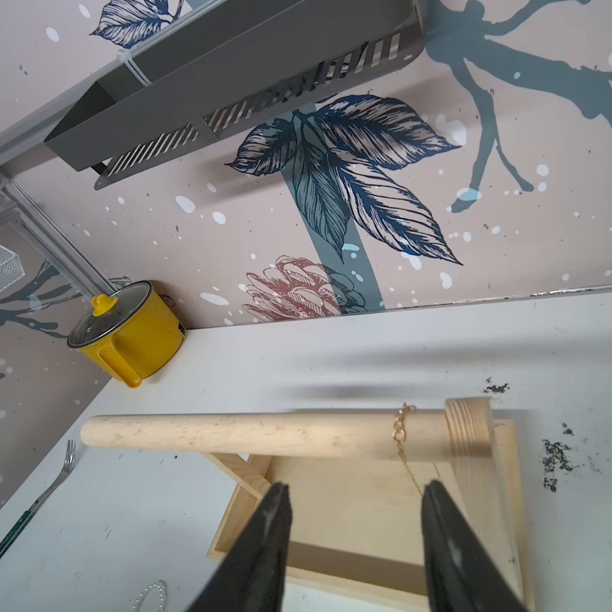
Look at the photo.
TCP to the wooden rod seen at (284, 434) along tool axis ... 5.2 centimetres.
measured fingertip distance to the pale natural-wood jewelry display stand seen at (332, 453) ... 5.3 centimetres.
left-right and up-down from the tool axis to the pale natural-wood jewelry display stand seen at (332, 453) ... 1.1 centimetres to the left and 3.1 centimetres down.
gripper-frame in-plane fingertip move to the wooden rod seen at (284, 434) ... 3.3 centimetres to the left and 3.2 centimetres down.
